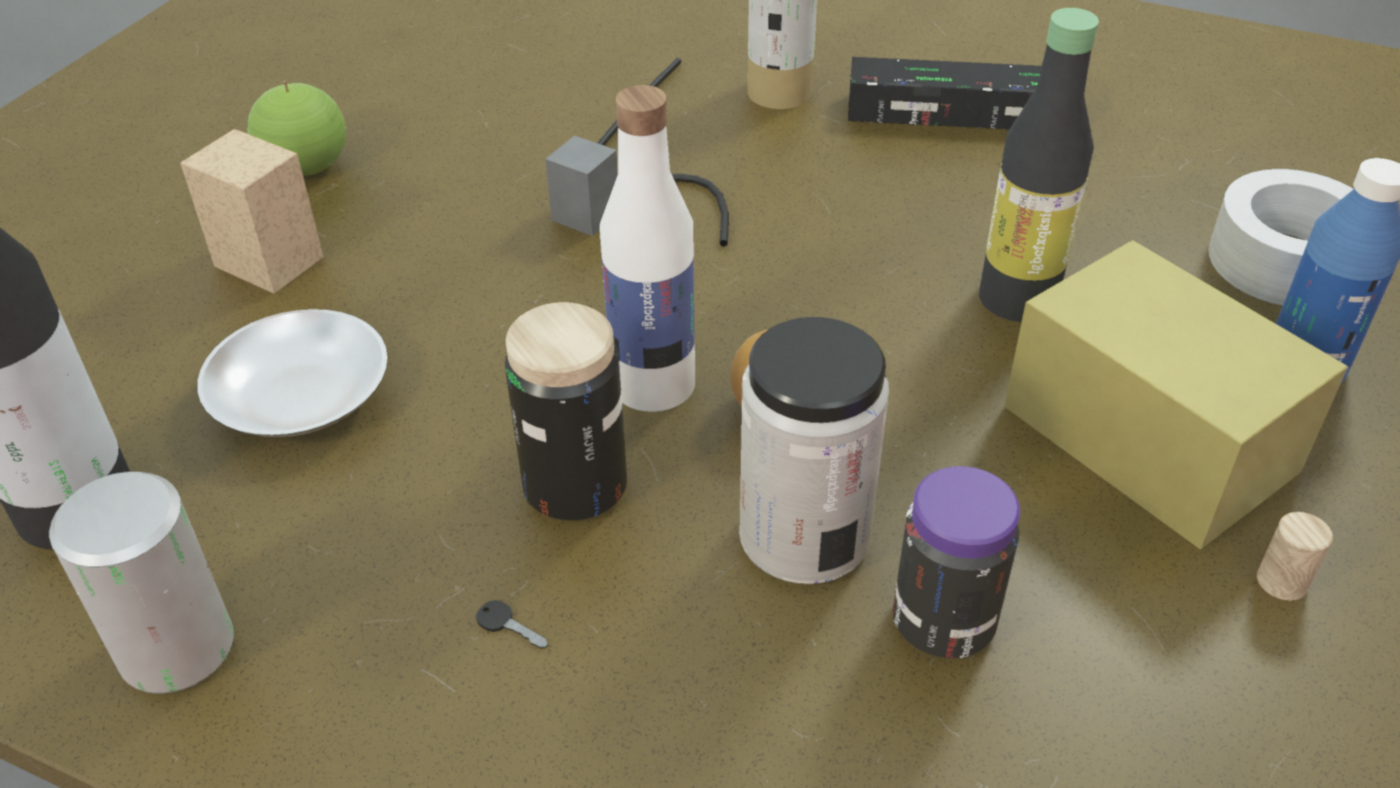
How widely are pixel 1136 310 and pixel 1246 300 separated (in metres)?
0.21

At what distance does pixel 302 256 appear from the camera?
3.388 feet

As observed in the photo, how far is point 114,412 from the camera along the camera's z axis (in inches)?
36.49

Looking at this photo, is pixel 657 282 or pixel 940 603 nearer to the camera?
pixel 940 603

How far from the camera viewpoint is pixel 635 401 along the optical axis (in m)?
0.92

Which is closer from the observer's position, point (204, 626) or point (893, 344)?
point (204, 626)

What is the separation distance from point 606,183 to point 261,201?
26.5 centimetres

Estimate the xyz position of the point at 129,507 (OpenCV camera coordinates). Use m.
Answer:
(-0.302, 0.060, 0.698)

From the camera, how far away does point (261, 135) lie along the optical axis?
42.92 inches

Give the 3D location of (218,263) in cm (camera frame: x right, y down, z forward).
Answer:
(-37.9, -10.3, 103.9)

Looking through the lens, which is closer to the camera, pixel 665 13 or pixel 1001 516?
pixel 1001 516

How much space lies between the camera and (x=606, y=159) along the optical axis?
1.05m

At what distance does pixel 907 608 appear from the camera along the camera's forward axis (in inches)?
29.81

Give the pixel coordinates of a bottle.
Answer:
(1347,265)

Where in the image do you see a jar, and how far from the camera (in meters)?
(811,448), 0.724 meters

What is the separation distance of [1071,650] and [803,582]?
162mm

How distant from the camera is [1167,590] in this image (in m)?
0.81

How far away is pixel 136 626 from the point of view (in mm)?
710

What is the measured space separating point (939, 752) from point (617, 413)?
0.27m
